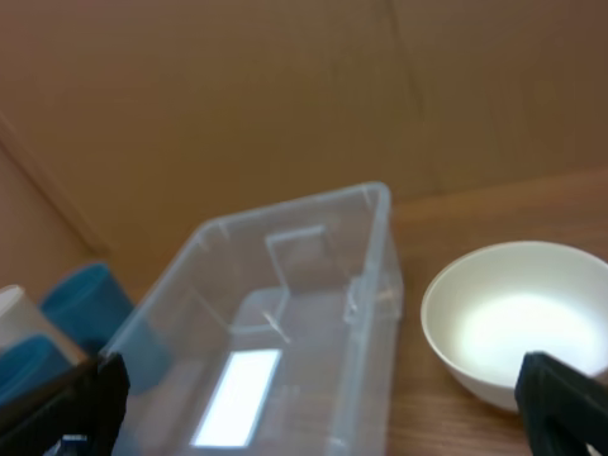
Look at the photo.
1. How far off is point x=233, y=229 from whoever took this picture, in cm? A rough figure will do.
~57cm
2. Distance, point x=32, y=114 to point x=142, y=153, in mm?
~260mm
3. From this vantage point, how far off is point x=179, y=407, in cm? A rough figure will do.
~48cm
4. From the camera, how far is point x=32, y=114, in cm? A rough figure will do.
~87cm
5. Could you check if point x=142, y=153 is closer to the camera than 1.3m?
Yes
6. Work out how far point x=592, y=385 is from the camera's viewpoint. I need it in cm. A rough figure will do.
~7cm
